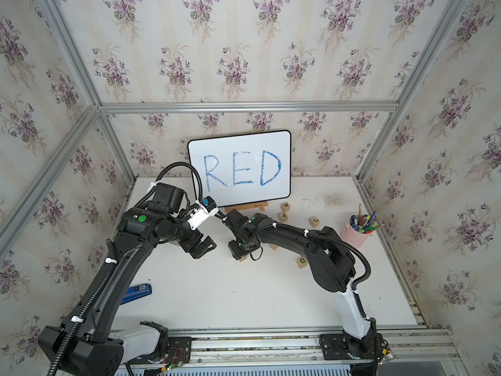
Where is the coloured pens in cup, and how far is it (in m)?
(362, 224), 0.928 m
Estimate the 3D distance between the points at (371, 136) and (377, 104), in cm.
17.1
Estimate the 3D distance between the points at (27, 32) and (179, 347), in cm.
97.5
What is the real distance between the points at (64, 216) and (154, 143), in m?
0.48
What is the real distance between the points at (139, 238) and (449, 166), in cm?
94.8
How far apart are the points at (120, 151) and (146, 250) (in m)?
0.79
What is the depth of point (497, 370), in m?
0.64
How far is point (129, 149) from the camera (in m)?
1.13
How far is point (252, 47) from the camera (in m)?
0.84
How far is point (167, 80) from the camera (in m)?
0.91
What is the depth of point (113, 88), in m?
0.91
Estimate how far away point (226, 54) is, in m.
0.85
